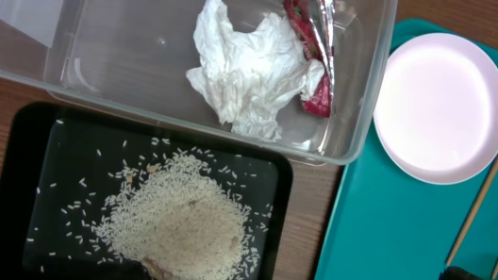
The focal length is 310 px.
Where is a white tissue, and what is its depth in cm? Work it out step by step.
Location: (254, 72)
Edge pixels: (199, 59), (315, 89)
Apparent size = √((315 - 199)² + (89 - 59)²) = 120 px
True size ≈ 12.5 cm
Depth = focal length × true size / apparent size = 310 × 12.5 / 120 = 32.3 cm
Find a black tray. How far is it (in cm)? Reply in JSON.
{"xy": [36, 164], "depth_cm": 31.5}
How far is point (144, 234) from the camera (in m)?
0.34
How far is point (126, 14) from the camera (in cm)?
33.0
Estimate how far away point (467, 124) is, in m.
0.40
